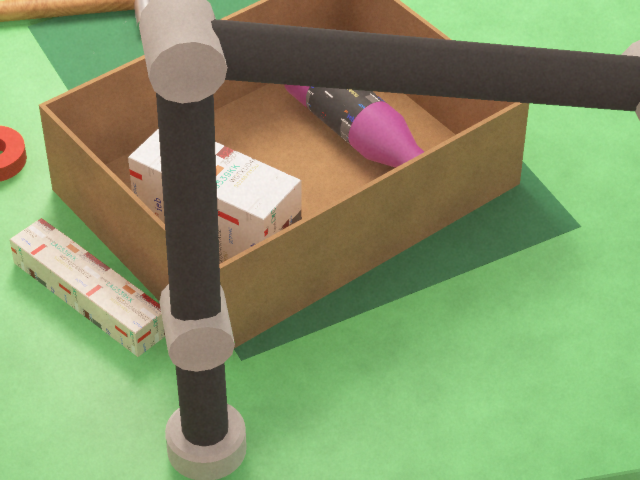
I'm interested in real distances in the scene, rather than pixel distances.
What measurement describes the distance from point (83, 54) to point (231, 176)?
38.1 cm

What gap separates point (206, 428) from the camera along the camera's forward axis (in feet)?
4.83

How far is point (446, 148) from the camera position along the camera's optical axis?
64.90 inches

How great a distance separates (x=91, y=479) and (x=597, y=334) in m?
0.51

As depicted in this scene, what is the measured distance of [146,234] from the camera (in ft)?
5.26

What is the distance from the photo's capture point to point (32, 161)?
5.918 ft

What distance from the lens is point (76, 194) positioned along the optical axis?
1.72 meters

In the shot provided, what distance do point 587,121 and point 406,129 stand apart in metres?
0.22

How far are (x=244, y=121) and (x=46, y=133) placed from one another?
0.793 feet

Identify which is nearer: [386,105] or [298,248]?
[298,248]

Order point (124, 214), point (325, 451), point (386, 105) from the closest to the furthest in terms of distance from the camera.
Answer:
point (325, 451), point (124, 214), point (386, 105)

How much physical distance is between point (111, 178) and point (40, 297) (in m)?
0.15

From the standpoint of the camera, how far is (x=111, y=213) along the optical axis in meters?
1.66

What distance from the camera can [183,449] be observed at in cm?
148.8

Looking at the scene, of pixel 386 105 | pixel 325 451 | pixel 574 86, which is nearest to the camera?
pixel 574 86

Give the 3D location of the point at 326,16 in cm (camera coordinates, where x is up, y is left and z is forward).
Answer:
(25.4, -0.7, 188.5)

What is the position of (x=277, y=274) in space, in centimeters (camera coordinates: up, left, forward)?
(-3.3, 4.1, 159.0)

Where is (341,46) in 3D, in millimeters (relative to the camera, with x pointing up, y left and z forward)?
(140, -16, 1203)

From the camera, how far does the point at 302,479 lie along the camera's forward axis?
150.8 centimetres

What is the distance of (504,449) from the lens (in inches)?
60.30

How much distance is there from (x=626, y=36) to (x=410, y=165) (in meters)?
0.46

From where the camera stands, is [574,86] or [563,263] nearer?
[574,86]
